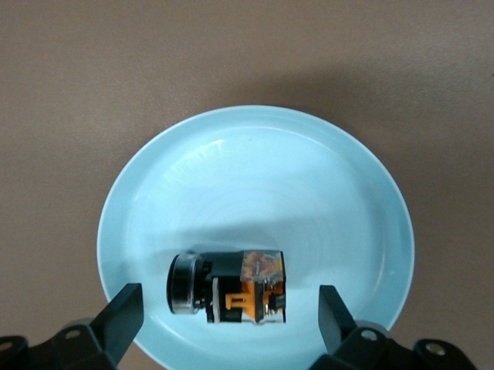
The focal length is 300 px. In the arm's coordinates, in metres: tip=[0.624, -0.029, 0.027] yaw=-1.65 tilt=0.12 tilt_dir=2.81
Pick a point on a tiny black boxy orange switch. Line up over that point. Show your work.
Tiny black boxy orange switch: pixel (229, 288)
Where the gripper would land: (230, 301)
Error right in the picture ≈ -0.001 m
Error up in the picture ≈ 0.007 m
Picture right, in the arm's axes = (cos(yaw), sin(yaw)) = (cos(-1.65), sin(-1.65)) = (-0.079, -0.997)
Picture up, in the arm's axes = (-sin(yaw), cos(yaw)) = (0.997, -0.079)
Move = error right * picture right + error up * picture up = -0.001 * (-0.079, -0.997) + 0.007 * (0.997, -0.079) = (0.007, 0.000) m
New position = tip + move = (0.624, -0.029) + (0.007, 0.000) = (0.631, -0.029) m
Distance to move = sqrt(0.007^2 + 0.000^2) = 0.007 m
Lined up before the move (within 0.02 m)? 0.007 < 0.02, so yes
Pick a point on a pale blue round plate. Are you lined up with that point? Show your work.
Pale blue round plate: pixel (309, 185)
Where the gripper would land: (230, 301)
Error right in the picture ≈ 0.045 m
Error up in the picture ≈ 0.059 m
Picture right, in the arm's axes = (cos(yaw), sin(yaw)) = (cos(-1.65), sin(-1.65)) = (-0.079, -0.997)
Picture up, in the arm's axes = (-sin(yaw), cos(yaw)) = (0.997, -0.079)
Move = error right * picture right + error up * picture up = 0.045 * (-0.079, -0.997) + 0.059 * (0.997, -0.079) = (0.055, -0.050) m
New position = tip + move = (0.624, -0.029) + (0.055, -0.050) = (0.679, -0.079) m
Distance to move = sqrt(0.055^2 + (-0.050)^2) = 0.074 m
Lined up (within 0.02 m)? 0.074 >= 0.02, so no
